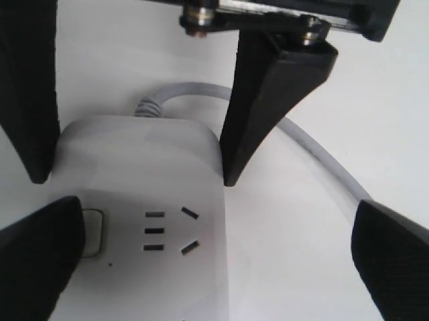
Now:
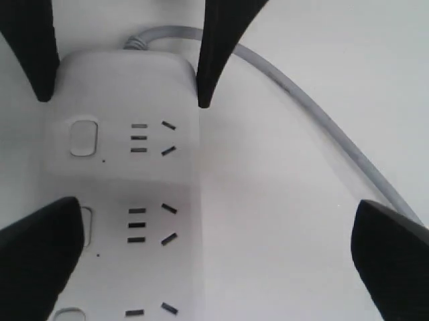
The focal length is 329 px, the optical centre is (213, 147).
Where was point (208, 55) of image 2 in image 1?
[241, 135]
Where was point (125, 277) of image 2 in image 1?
out of view
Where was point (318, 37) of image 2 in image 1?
[351, 96]
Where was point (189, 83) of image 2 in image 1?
[213, 159]
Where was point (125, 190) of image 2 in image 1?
[133, 303]
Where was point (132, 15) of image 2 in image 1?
[146, 69]
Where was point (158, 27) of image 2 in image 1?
[175, 82]
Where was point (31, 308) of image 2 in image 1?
on the gripper
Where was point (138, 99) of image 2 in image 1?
[153, 180]
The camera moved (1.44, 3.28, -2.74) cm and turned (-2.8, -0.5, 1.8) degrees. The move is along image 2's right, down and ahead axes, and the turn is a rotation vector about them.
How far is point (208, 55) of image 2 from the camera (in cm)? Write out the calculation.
Match in image 1: (241, 135)
Lens distortion: small
With the camera's turn undone = (241, 135) rotated by (2.8, 0.5, -1.8) degrees = (243, 118)
Shift in y = 118 − 55 = 63 px
Pixels from centre = 118 − 147 = -29 px
Depth = (focal length × move down − pixels from centre × move ahead) ÷ shift = (329 × 3.28 − (-29) × (-2.74)) ÷ 63 = (1079.12 − 79.46) ÷ 63 = 999.66 ÷ 63 = 15.9 cm
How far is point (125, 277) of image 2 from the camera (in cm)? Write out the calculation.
Match in image 1: out of view, so can't triangulate
Depth by eye ≈ 14.4 cm
